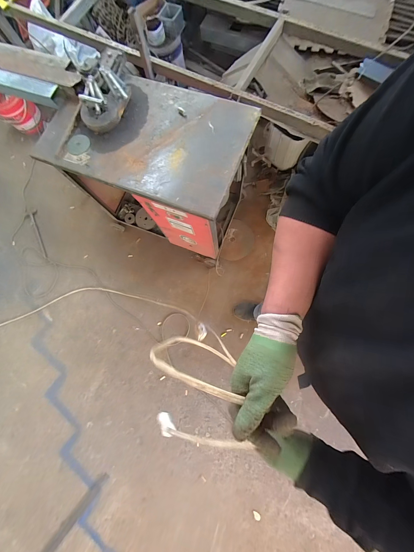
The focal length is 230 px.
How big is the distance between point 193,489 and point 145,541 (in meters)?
0.306

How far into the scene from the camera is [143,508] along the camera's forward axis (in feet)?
3.866

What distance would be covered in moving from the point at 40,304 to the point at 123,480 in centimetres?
107.2

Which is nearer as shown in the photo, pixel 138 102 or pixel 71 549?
pixel 138 102

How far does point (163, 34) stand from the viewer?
4.199 ft

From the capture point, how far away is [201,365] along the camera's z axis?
4.332 feet

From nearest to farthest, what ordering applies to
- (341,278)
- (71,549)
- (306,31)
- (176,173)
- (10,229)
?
(341,278)
(176,173)
(306,31)
(71,549)
(10,229)

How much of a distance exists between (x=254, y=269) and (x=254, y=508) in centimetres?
121.2

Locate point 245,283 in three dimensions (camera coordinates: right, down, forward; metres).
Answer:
(0.232, 0.040, 1.384)

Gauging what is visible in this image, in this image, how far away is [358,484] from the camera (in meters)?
0.353

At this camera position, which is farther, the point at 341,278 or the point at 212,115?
the point at 212,115

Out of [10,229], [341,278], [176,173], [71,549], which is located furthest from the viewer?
[10,229]

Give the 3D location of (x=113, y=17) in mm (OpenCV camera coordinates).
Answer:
(-623, -1725, 1509)

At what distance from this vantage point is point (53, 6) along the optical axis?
1404 mm

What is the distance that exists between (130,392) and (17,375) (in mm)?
682

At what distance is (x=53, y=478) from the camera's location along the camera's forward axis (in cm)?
122.4

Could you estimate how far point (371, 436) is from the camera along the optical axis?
0.885ft

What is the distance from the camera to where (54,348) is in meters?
1.386

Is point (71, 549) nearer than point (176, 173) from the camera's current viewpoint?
No

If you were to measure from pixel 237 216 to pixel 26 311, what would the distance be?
1.413 m

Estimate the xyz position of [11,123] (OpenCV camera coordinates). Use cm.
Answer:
(-130.1, -102.3, 153.4)

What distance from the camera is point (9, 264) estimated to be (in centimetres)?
146.6

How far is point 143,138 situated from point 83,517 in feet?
5.876
